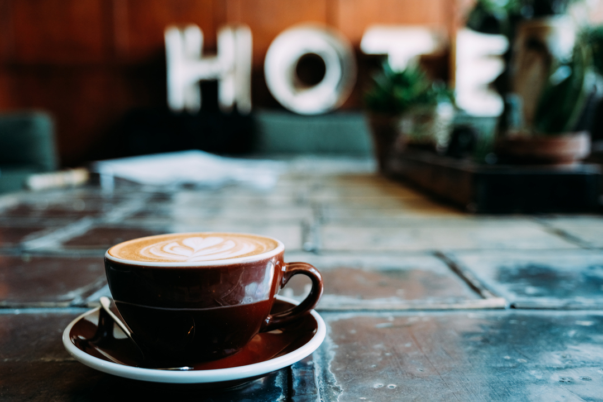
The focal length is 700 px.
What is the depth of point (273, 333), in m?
0.490
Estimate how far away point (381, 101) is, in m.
1.494
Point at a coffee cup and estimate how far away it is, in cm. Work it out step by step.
Pixel: (202, 292)
Opposite edges: (114, 296), (322, 287)
Size in the image = √((322 - 114)² + (296 - 287)²) = 208 px
Real size ≈ 13.5 cm
Distance = focal length · real size / size in the image = 700 · 13.5 / 208 = 45.4 cm
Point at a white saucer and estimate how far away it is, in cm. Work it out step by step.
Pixel: (198, 373)
Opposite edges: (70, 354), (319, 344)
Size in the image = √((319 - 70)² + (354 - 344)²) = 249 px
Real size ≈ 14.9 cm
Distance = focal length · real size / size in the image = 700 · 14.9 / 249 = 41.9 cm
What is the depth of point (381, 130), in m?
1.531
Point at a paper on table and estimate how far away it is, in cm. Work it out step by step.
Pixel: (190, 170)
Opposite edges: (92, 168), (281, 172)
Size in the image = √((281 - 92)² + (172 - 168)²) = 189 px
Real size ≈ 36.1 cm
Distance = focal length · real size / size in the image = 700 · 36.1 / 189 = 133.7 cm
